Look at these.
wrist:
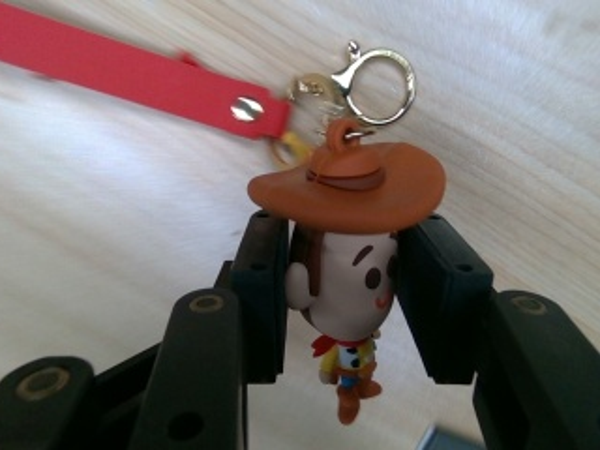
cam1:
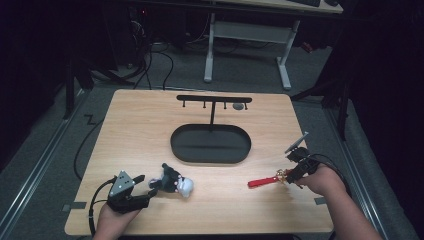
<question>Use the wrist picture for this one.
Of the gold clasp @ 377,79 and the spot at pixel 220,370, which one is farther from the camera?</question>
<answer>gold clasp @ 377,79</answer>
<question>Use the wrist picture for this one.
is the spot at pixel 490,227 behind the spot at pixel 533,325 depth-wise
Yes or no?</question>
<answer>yes</answer>
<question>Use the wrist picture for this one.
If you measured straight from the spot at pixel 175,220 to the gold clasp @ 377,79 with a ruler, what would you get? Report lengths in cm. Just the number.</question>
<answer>8.4</answer>
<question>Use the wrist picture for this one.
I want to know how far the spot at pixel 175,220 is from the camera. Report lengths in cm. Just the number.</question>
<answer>14.5</answer>
